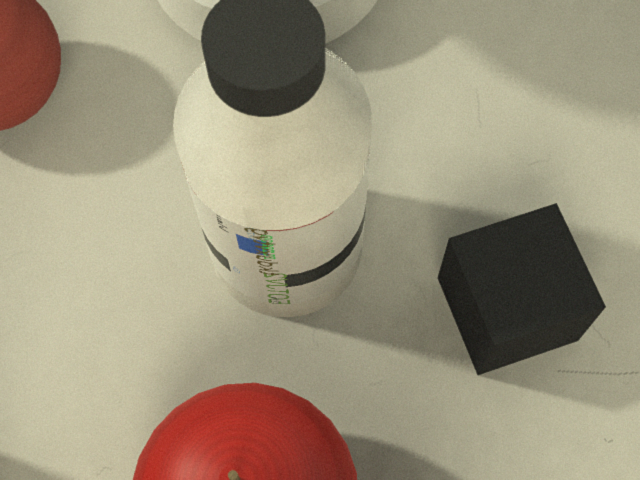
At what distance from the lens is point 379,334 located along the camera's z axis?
0.35 m

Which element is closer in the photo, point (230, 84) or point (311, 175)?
point (230, 84)

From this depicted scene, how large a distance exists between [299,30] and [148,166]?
5.99 inches

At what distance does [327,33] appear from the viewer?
387 millimetres

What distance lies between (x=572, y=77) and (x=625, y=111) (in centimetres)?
2.4

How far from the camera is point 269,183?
0.26m

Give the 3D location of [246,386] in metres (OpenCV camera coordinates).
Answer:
(-0.022, 0.044, 0.297)

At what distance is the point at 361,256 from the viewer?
363mm

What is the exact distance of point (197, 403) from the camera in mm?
291

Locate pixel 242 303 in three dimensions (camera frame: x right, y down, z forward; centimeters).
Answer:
(-2.8, 2.3, 35.5)

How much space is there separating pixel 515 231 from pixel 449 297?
3.9 centimetres

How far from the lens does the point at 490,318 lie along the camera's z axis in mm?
314

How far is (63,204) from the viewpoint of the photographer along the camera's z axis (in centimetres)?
37.2

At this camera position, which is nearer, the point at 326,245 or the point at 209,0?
the point at 326,245

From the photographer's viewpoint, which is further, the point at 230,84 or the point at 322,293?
the point at 322,293

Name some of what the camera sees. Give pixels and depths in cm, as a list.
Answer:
- cube (518, 288): 31.7 cm

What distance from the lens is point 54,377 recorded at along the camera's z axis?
0.35 m

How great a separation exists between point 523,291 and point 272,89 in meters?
0.12
